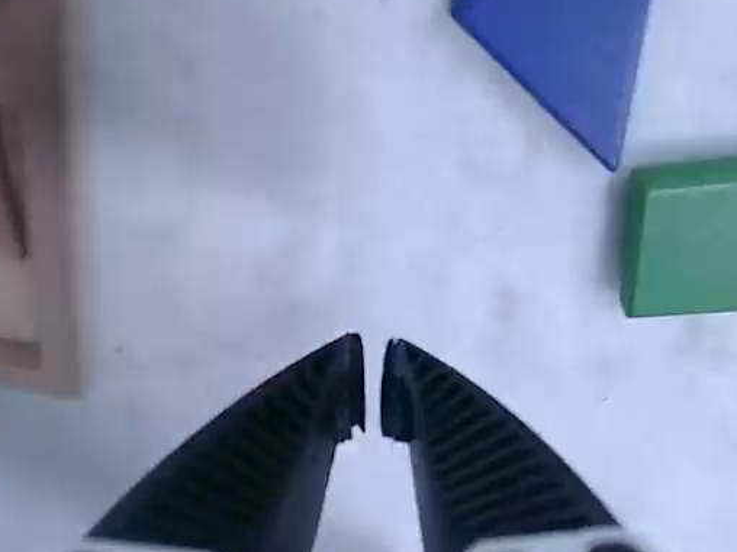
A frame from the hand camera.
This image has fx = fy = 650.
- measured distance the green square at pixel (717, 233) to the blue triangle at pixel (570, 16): 2.2 inches
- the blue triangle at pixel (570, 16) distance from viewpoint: 4.3 inches
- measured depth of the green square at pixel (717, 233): 5.1 inches
